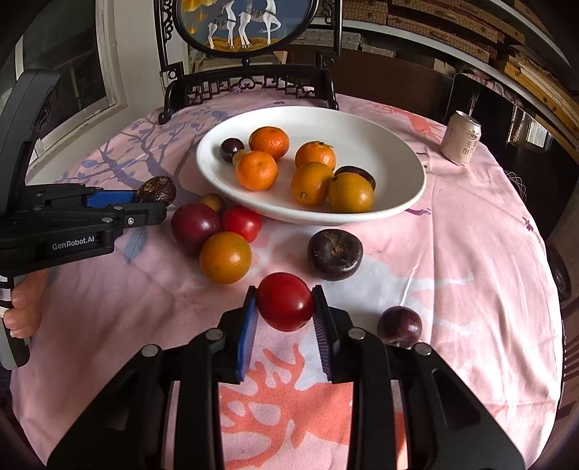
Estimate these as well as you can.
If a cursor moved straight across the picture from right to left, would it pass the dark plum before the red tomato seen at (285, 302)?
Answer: Yes
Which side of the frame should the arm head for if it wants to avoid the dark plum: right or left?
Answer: Left
